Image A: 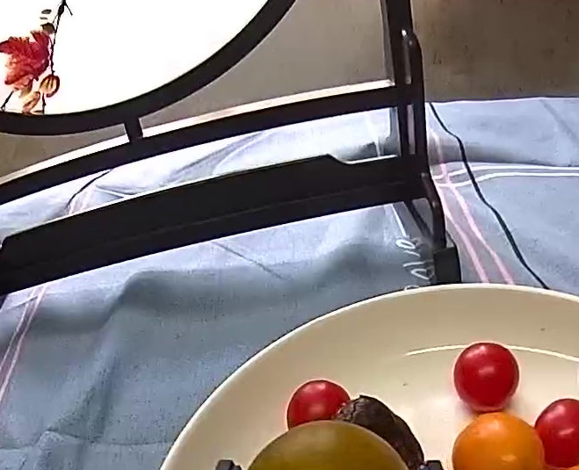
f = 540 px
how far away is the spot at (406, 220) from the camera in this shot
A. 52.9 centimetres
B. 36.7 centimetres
B. 36.7 centimetres
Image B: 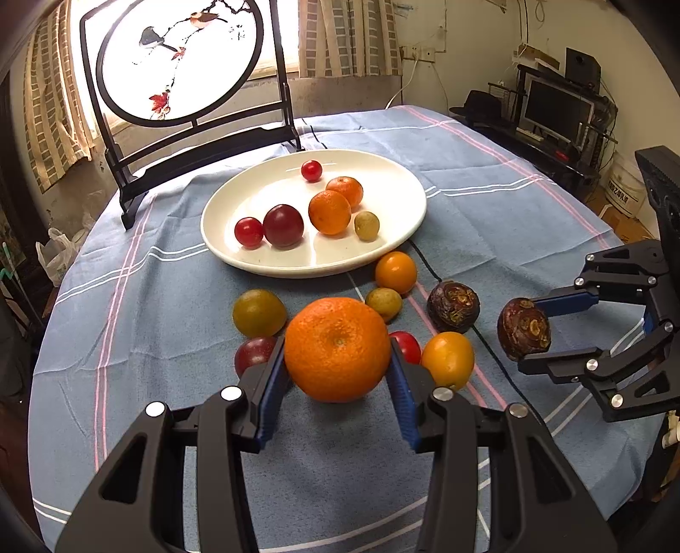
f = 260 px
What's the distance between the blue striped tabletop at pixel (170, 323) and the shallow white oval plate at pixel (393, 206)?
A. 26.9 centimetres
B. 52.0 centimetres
A. 26.9 centimetres
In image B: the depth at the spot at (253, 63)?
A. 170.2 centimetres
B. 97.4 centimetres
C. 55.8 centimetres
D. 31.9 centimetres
D. 31.9 centimetres
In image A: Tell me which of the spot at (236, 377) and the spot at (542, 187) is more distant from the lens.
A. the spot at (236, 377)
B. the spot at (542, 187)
B. the spot at (542, 187)
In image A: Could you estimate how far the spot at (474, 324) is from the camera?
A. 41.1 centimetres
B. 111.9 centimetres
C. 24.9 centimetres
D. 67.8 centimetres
C. 24.9 centimetres
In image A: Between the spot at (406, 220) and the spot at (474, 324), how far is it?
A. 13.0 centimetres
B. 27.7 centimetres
A. 13.0 centimetres
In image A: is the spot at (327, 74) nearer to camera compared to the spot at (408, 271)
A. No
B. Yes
A. No
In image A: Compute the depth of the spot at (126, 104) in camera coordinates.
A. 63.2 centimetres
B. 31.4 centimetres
B. 31.4 centimetres
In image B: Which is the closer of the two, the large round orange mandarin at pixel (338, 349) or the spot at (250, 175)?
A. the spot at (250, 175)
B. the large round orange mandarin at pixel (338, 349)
B. the large round orange mandarin at pixel (338, 349)
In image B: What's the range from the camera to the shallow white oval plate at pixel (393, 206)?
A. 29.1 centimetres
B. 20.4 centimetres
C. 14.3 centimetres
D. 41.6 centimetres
A. 29.1 centimetres
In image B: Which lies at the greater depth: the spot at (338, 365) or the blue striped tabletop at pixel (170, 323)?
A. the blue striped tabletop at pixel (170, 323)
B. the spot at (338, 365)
A. the blue striped tabletop at pixel (170, 323)
